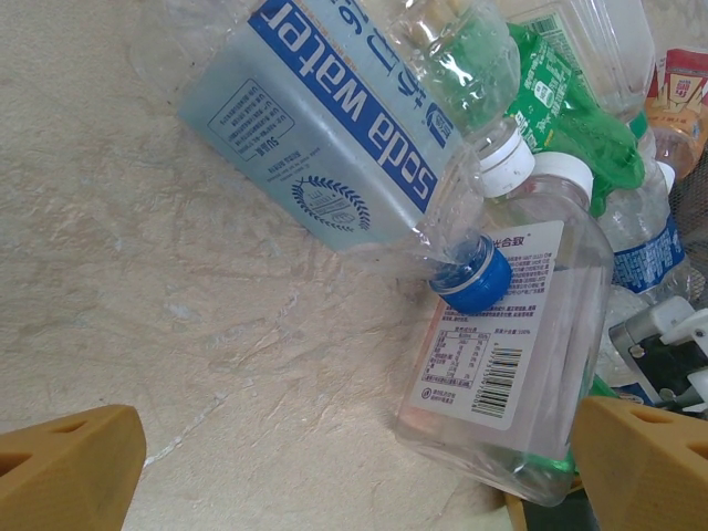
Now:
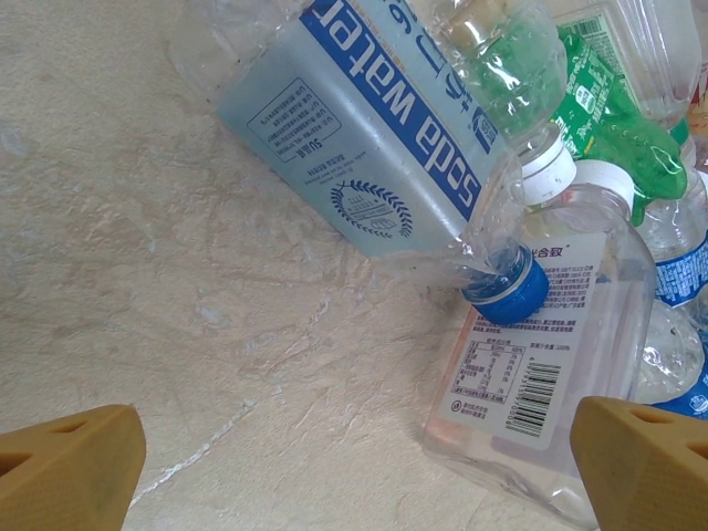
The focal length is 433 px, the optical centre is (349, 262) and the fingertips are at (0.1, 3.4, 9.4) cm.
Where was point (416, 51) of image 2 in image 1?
[367, 51]
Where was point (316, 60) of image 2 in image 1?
[266, 61]
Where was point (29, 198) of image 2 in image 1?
out of view
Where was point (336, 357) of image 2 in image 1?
[307, 349]
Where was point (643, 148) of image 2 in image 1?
[601, 141]
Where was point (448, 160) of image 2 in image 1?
[402, 155]
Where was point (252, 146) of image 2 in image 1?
[215, 145]
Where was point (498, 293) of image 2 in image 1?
[462, 283]
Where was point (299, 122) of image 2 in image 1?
[255, 121]
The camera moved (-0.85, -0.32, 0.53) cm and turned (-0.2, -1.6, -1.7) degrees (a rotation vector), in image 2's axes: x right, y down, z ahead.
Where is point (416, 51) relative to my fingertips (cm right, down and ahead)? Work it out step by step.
Same point in image 1: (367, 51)
Lens distortion: small
With the camera's turn undone = (367, 51) rotated by (0.2, 1.6, 1.7) degrees = (385, 50)
Disparity in x = 385 - 416 = -31 px
Pixels from centre = 385 - 349 = 36 px
Depth = (focal length * move right - pixels from centre * move ahead) / disparity = (433 * (-0.85) - 36 * 0.53) / (-31) = (-368.05 - 19.08) / (-31) = -387.13 / (-31) = 12.5 cm
Right of the camera = (x - centre x) * depth / focal length = (416 - 349) * 12.5 / 433 = 1.9 cm
Down from the camera = (y - centre y) * depth / focal length = (51 - 262) * 12.5 / 433 = -6.1 cm
From the fingertips = (right, down, depth) - fingertips = (1.9, -6.1, 12.5) - (0.1, 3.4, 9.4) = (1.8, -9.5, 3.1) cm
If I closed now, would that point be between the fingertips? no
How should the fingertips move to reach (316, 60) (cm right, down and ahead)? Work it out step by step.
Same point in image 1: (266, 61)
Lens distortion: small
With the camera's turn undone = (266, 61) rotated by (0.2, 1.6, 1.7) degrees = (284, 58)
Disparity in x = 284 - 316 = -32 px
Pixels from centre = 284 - 349 = -65 px
Depth = (focal length * move right - pixels from centre * move ahead) / disparity = (433 * (-0.85) - (-65) * 0.53) / (-32) = (-368.05 - (-34.45)) / (-32) = -333.6 / (-32) = 10.4 cm
Right of the camera = (x - centre x) * depth / focal length = (316 - 349) * 10.4 / 433 = -0.8 cm
Down from the camera = (y - centre y) * depth / focal length = (60 - 262) * 10.4 / 433 = -4.9 cm
From the fingertips = (right, down, depth) - fingertips = (-0.8, -4.9, 10.4) - (0.1, 3.4, 9.4) = (-0.9, -8.3, 1.0) cm
If I closed now, would that point be between the fingertips? no
